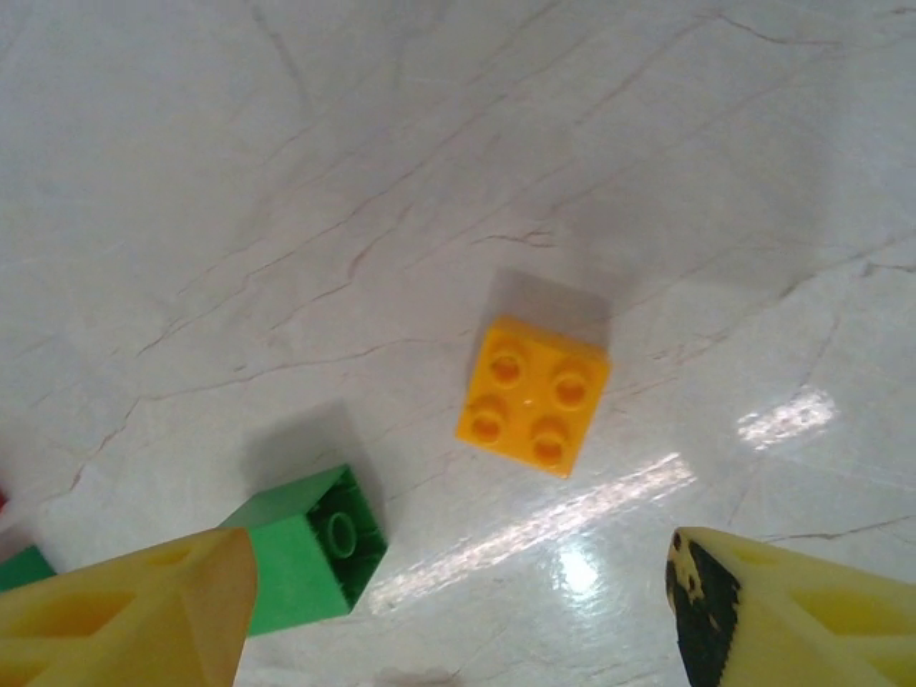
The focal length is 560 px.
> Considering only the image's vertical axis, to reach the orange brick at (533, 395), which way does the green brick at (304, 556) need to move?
up
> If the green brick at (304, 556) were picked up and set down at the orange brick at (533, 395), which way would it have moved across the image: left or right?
right
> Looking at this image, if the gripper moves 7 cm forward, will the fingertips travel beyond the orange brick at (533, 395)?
yes
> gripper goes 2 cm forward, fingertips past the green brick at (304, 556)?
no
